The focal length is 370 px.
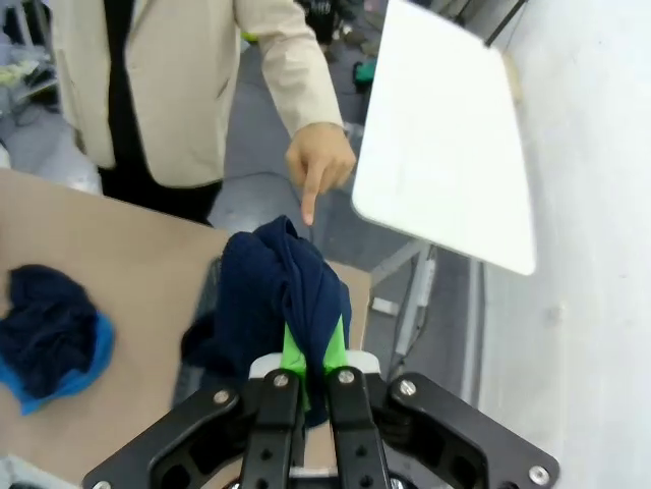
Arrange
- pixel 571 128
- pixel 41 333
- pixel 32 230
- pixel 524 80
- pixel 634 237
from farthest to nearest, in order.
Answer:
pixel 524 80
pixel 571 128
pixel 634 237
pixel 32 230
pixel 41 333

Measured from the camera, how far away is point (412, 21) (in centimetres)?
139.5

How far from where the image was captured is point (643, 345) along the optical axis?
854 millimetres

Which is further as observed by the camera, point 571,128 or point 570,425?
point 571,128

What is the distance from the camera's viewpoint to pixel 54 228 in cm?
65.2

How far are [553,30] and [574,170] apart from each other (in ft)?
3.459

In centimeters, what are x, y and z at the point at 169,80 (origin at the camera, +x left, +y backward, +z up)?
(29.4, -58.7, 30.7)

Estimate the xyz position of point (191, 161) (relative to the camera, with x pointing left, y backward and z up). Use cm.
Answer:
(31.3, -78.4, 19.7)

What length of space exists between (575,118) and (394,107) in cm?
108.1

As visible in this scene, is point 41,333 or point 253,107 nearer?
point 41,333

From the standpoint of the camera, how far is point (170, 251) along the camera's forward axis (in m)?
0.721

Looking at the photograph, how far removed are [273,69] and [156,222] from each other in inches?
15.81

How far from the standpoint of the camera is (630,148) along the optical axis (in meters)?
1.085

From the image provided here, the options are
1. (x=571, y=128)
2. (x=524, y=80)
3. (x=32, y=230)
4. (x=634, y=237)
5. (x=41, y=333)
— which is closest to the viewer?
(x=41, y=333)

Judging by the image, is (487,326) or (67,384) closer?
(67,384)

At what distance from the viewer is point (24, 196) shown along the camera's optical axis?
651mm

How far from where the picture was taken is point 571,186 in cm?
141.4

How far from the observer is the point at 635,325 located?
91.1 cm

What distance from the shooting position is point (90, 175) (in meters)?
1.593

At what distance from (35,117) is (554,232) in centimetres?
287.8

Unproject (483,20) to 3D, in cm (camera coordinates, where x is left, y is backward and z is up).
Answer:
(-123.4, -238.5, 181.8)

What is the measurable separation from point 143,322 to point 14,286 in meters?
0.280

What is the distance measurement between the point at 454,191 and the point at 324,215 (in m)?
0.956
